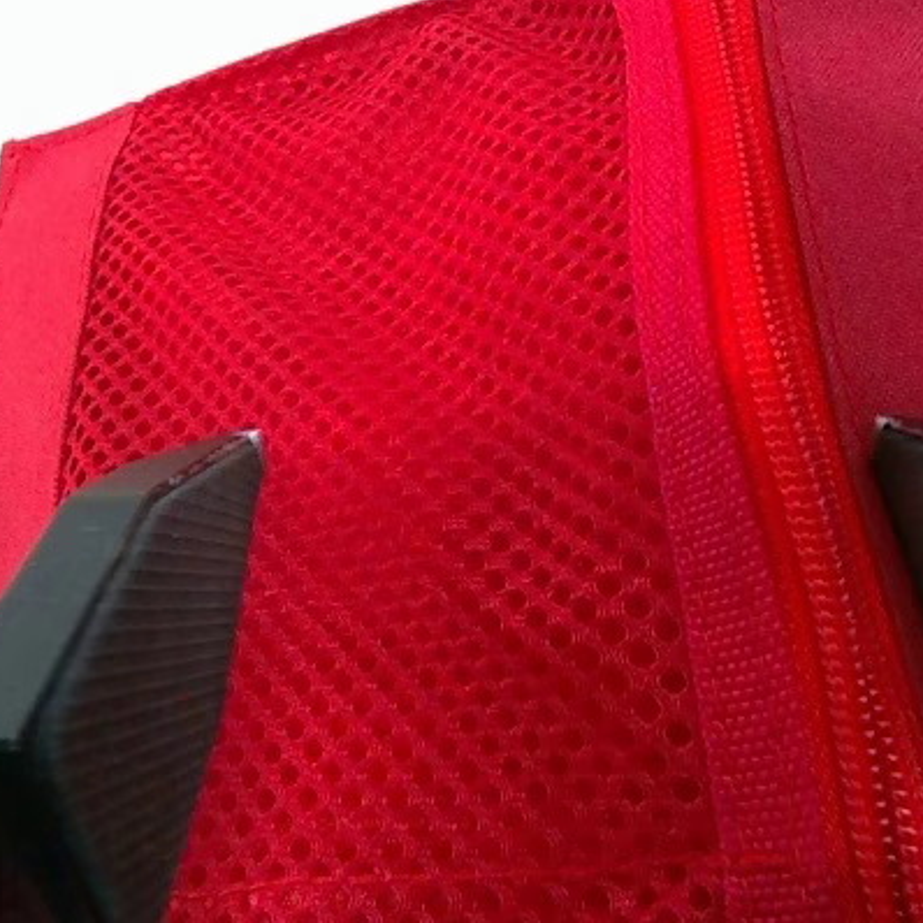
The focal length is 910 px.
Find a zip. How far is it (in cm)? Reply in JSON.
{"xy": [889, 836], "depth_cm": 7.8}
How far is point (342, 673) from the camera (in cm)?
10.7
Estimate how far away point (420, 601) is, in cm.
10.6
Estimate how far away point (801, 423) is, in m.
0.095
